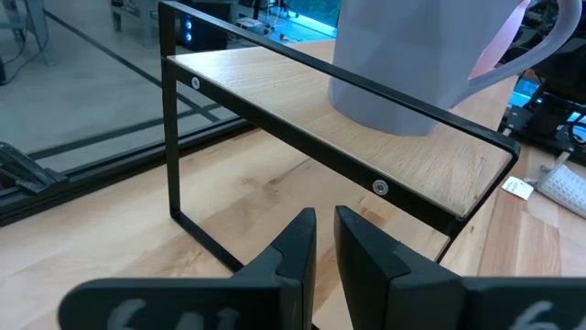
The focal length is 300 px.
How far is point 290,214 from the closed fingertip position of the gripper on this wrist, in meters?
0.212

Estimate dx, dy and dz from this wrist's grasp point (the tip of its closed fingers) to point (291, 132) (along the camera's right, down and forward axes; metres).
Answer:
(-0.012, -0.038, 0.050)

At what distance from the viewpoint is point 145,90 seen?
2.364 m

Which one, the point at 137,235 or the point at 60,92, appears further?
the point at 60,92

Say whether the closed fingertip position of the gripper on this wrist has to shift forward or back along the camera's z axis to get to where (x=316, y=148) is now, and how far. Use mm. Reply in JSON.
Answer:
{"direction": "forward", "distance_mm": 43}

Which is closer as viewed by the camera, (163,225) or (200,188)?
(163,225)

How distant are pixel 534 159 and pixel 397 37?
2.016 ft

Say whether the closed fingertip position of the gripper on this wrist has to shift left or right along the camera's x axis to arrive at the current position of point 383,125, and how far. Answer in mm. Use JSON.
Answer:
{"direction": "right", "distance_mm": 40}

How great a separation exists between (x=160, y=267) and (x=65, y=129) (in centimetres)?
202.6

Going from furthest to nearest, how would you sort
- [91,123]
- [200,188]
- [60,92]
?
[60,92] → [91,123] → [200,188]

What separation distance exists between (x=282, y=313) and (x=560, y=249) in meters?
0.481

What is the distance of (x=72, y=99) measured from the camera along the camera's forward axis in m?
2.053

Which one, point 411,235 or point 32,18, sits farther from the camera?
point 32,18

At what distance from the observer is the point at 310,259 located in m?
0.068

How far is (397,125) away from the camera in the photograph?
169 millimetres

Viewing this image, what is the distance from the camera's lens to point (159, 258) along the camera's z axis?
9.64 inches

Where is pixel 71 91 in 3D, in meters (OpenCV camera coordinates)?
(-1.627, -0.557, 2.129)

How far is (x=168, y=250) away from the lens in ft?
0.830

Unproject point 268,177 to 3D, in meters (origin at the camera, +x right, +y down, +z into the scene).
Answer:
(-0.033, 0.011, 0.363)

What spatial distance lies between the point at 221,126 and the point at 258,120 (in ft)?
0.830

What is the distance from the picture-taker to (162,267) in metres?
0.239

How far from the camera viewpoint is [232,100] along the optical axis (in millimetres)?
177

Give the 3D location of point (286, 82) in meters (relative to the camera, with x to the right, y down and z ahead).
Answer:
(-0.007, -0.058, 0.202)

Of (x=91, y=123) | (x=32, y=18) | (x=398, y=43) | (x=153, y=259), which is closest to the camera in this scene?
(x=398, y=43)

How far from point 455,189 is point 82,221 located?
289 millimetres

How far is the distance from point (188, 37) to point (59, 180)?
340.3cm

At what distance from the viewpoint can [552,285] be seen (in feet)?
0.113
